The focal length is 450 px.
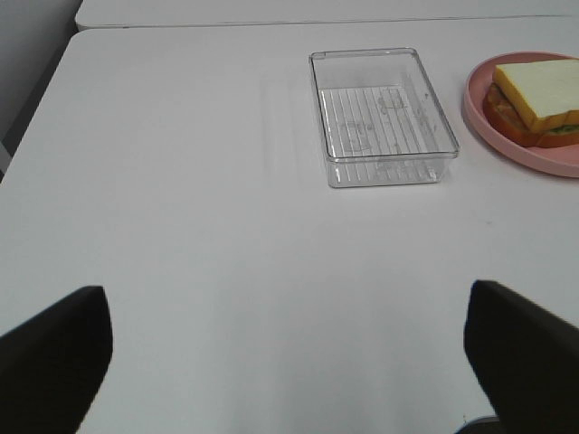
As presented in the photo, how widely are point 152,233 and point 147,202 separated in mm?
42

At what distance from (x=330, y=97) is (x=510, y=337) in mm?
507

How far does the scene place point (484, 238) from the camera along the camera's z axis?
43.6cm

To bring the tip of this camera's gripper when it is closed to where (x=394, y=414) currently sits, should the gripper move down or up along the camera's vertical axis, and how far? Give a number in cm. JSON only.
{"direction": "down", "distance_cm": 12.9}

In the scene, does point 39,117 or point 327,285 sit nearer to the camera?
point 327,285

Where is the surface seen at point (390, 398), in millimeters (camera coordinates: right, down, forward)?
(77, 152, 340)

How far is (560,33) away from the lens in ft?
2.212

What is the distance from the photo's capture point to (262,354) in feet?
1.186

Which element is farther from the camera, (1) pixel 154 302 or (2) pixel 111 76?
(2) pixel 111 76

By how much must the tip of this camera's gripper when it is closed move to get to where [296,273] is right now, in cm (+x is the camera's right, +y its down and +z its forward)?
(0.8, 3.8, 28.9)

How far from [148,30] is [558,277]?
62.6 centimetres

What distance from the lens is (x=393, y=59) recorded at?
568 mm

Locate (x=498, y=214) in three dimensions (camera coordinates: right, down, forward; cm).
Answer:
(21.4, 1.8, 45.5)

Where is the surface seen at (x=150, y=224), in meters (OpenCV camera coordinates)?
(-0.137, 0.027, 0.447)

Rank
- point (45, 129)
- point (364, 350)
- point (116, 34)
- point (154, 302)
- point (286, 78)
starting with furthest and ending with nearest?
point (116, 34), point (286, 78), point (45, 129), point (154, 302), point (364, 350)

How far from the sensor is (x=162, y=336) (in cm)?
37.2

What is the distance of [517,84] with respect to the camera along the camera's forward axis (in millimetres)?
514

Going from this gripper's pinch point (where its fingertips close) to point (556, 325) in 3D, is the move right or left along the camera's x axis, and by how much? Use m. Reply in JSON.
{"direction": "right", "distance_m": 0.056}

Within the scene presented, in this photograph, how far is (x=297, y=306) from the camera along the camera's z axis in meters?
0.389

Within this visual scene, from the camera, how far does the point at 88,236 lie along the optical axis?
438 mm

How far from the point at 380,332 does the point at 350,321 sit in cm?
2.6

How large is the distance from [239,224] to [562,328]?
37.0 centimetres

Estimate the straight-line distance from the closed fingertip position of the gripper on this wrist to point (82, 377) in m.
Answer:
0.051

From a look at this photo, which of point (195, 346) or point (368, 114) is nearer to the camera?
point (195, 346)

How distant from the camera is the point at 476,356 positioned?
0.117m

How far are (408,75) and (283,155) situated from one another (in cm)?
19.8

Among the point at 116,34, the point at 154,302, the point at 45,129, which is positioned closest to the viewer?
the point at 154,302
